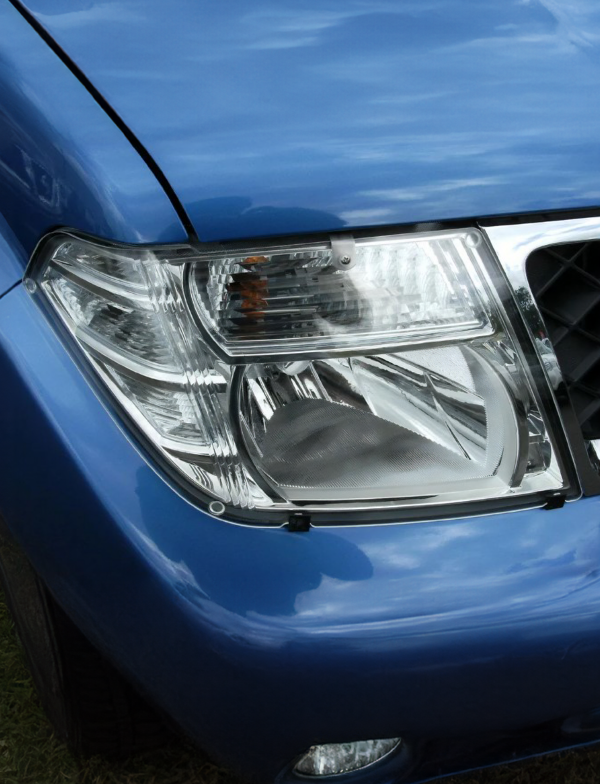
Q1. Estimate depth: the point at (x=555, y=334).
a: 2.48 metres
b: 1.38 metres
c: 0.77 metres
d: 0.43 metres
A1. b

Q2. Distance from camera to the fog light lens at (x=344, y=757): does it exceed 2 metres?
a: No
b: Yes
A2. a

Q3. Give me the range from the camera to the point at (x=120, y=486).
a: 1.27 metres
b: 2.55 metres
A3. a

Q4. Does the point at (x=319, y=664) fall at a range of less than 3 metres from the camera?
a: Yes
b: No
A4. a

